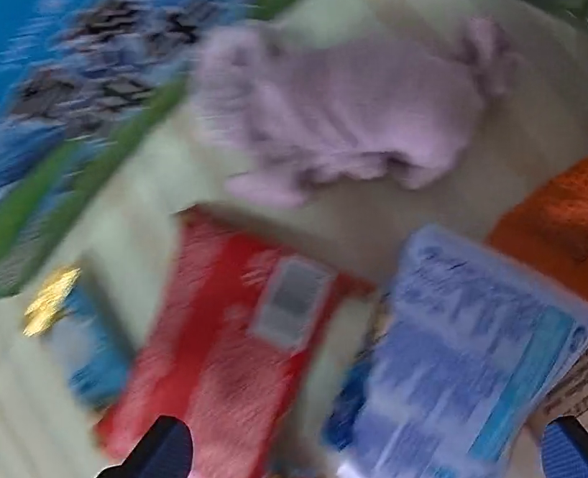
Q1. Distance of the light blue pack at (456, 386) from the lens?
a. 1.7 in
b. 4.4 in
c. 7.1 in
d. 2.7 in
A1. b

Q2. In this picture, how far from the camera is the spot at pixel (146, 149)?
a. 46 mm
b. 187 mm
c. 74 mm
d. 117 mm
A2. b

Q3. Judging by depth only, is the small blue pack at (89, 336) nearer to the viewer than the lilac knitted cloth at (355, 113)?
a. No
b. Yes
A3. a

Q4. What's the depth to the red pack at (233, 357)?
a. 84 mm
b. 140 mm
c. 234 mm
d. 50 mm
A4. b

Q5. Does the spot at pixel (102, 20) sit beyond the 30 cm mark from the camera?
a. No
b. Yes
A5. a

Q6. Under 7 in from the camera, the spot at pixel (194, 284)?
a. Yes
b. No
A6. a

